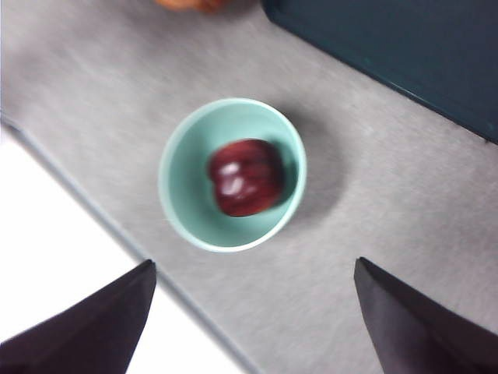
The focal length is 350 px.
- How far off are the gripper fingertips from the teal bowl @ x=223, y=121, in meters? Reply in plain English.
- About 0.195 m straight-line.
- Estimate how far the dark tray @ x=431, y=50 sits to the left or right of the gripper tips. Give it in meters. Reply in plain English.
- 0.143 m right, more or less.
- The dark tray: still ahead of the fingertips after they advance 0.43 m in the direction they face? Answer yes or no.
- No.
